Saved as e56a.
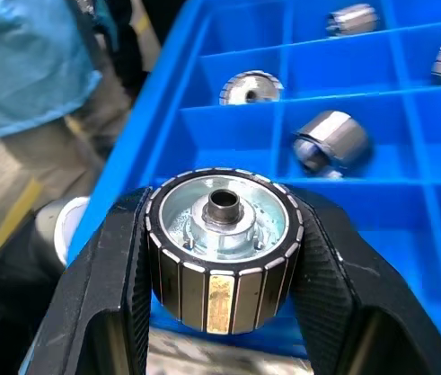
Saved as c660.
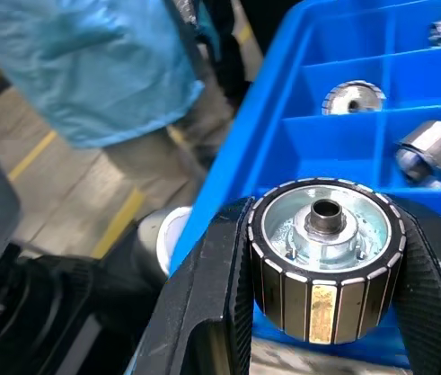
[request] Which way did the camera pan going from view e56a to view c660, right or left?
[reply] left
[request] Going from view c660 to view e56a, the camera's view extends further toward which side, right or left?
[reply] right
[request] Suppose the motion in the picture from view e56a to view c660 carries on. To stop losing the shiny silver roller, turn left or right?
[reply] right
